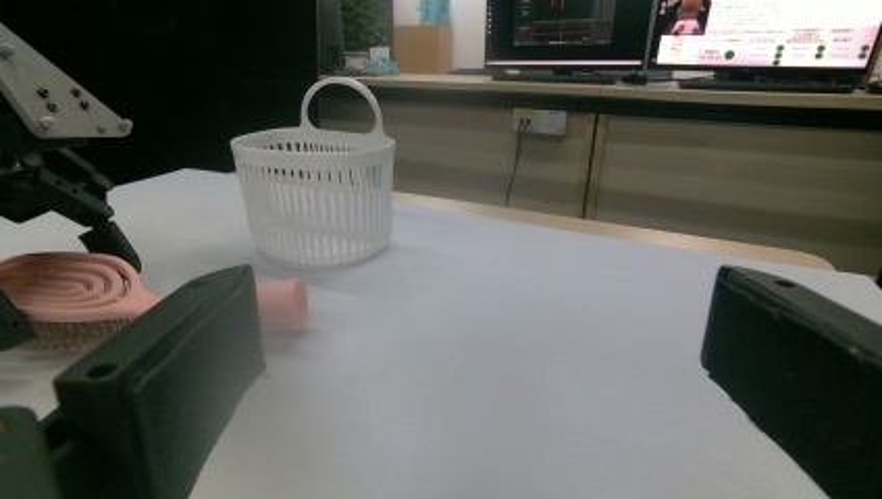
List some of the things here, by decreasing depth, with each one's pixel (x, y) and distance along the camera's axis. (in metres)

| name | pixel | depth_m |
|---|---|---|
| cardboard box | [417, 48] | 2.483 |
| computer monitor | [554, 36] | 1.713 |
| black keyboard | [589, 77] | 1.604 |
| white power socket | [525, 119] | 1.484 |
| computer monitor | [722, 36] | 1.453 |
| black keyboard | [687, 84] | 1.425 |
| white plastic basket | [313, 198] | 0.339 |

